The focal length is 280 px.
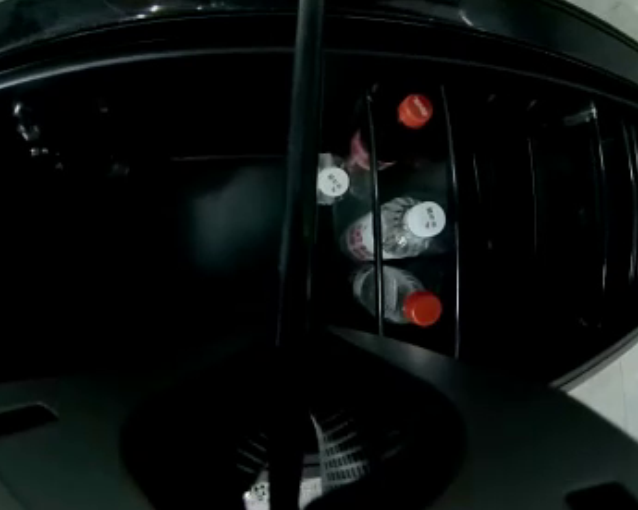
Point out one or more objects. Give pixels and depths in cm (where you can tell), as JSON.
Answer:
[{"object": "black fridge", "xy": [167, 248], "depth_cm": 49.4}, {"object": "thin black wire shelf", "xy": [378, 230]}]

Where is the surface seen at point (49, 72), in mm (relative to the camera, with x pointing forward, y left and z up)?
(150, 241, 147)

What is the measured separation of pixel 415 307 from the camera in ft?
0.939

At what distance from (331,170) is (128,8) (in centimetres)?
24.1

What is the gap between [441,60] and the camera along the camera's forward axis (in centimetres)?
20.6

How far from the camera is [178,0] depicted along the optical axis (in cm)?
13.5

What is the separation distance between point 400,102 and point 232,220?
1.206 ft

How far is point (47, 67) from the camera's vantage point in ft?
0.485

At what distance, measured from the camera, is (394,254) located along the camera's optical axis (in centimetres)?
30.9

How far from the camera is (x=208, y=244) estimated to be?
511 millimetres

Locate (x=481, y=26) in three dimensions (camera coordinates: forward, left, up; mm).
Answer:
(180, -152, 194)

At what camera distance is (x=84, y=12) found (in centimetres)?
12.2

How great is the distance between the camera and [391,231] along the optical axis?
29.7 cm

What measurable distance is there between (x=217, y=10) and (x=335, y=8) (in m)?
0.091

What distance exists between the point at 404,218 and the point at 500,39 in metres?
0.201
